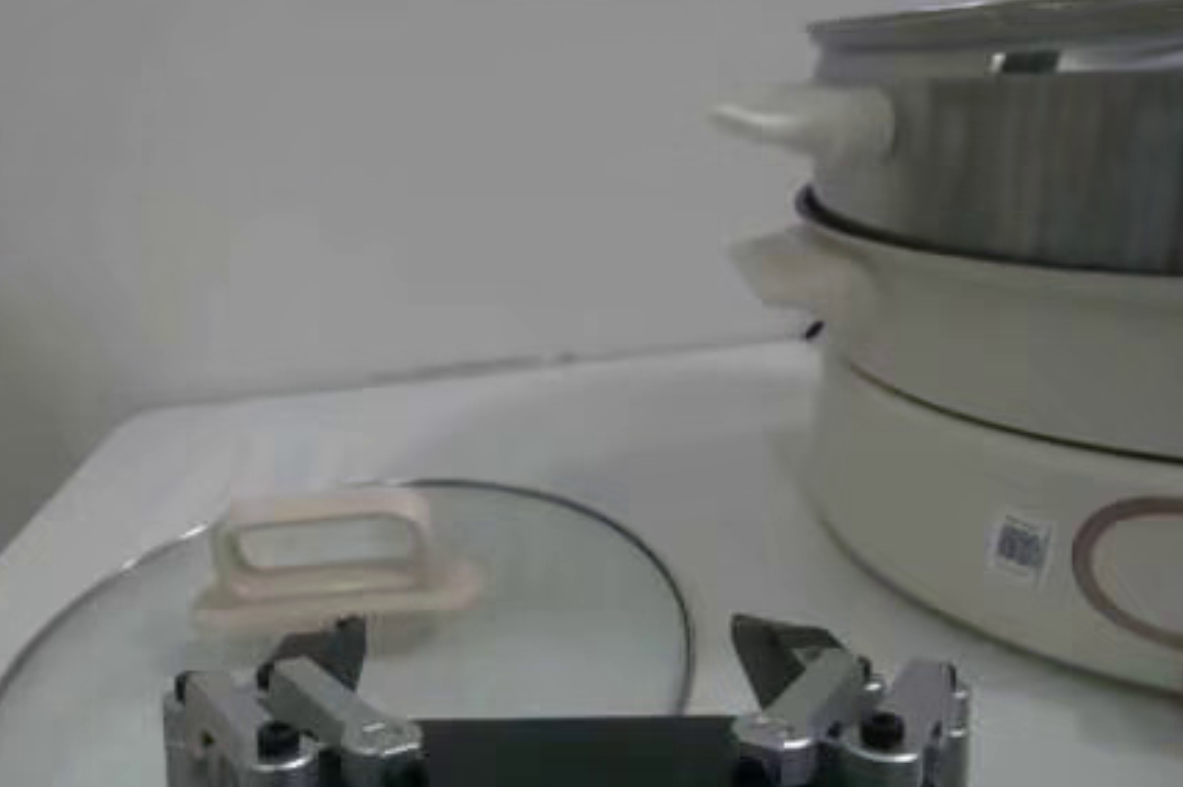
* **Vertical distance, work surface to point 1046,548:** 5 centimeters.
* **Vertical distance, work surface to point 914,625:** 0 centimeters.
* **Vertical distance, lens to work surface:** 23 centimeters.
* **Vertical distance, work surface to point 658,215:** 10 centimeters.
